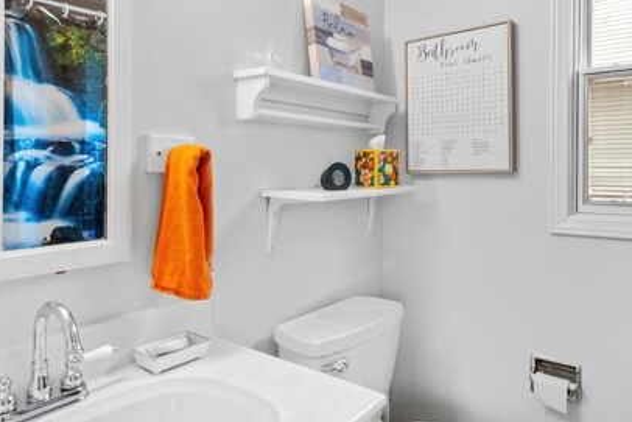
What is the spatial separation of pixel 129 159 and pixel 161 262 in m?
0.24

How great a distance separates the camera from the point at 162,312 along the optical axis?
45.0 inches

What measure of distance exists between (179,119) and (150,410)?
2.13ft

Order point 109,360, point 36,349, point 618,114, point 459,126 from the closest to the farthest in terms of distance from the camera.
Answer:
point 36,349, point 109,360, point 618,114, point 459,126

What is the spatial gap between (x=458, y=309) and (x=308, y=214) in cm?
67

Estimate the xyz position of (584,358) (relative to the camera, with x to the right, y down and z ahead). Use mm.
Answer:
(858, 470, 1384)

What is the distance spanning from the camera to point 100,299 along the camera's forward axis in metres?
1.06

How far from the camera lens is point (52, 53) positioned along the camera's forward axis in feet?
3.09

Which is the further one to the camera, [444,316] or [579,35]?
[444,316]

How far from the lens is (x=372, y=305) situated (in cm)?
160

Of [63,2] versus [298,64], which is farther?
[298,64]

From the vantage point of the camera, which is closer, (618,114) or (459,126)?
(618,114)

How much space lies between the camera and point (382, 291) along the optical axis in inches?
73.8

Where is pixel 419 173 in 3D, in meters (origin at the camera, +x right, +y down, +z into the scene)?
(0.41, -0.15, 1.72)

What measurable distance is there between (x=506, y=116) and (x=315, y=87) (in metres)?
0.66

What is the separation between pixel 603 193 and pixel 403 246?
74 cm

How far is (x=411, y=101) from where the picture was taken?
1.71 metres

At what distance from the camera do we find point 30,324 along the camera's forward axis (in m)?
0.96

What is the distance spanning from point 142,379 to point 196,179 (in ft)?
1.41

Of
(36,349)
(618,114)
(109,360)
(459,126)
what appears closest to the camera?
(36,349)

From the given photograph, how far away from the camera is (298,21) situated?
1439 mm

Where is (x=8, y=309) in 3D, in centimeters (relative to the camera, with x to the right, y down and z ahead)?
(-56, 18, 93)

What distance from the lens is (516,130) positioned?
4.84 ft
